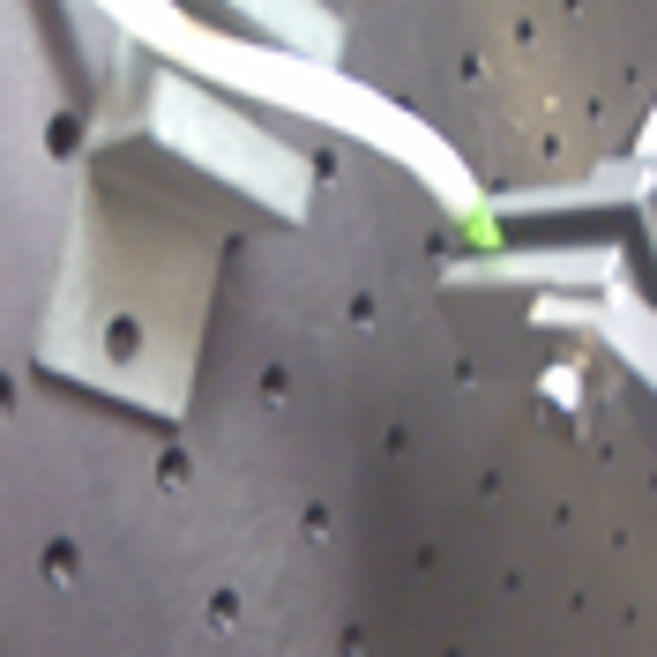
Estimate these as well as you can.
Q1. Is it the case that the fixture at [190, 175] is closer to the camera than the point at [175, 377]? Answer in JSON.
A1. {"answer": true}

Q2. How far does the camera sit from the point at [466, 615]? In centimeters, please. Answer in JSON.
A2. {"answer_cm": 20}

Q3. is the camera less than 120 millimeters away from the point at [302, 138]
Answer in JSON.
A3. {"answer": false}

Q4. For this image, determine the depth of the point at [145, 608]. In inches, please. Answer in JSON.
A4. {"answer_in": 6}

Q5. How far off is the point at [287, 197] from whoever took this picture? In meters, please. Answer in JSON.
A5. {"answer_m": 0.12}

